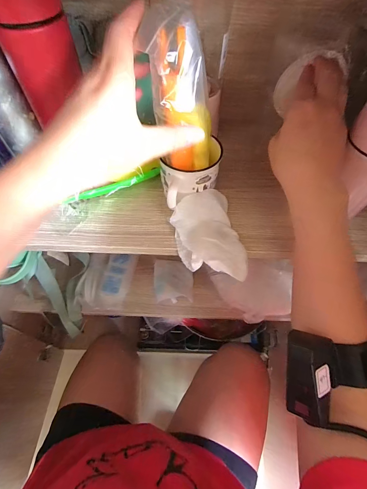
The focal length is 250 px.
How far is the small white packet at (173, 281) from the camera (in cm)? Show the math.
Endpoints: (173, 260), (173, 303)
Physical size ≈ 9.0 cm
Size in the image = 303 - 260 = 43 px
Distance = focal length × physical size / size in the image = 250 × 9.0 / 43 = 52.3 cm
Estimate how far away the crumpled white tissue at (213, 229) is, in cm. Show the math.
Endpoints: (205, 190), (239, 281)
Physical size ≈ 11.2 cm
Size in the image = √((239 - 205)² + (281 - 190)²) = 97 px
Distance = focal length × physical size / size in the image = 250 × 11.2 / 97 = 28.9 cm
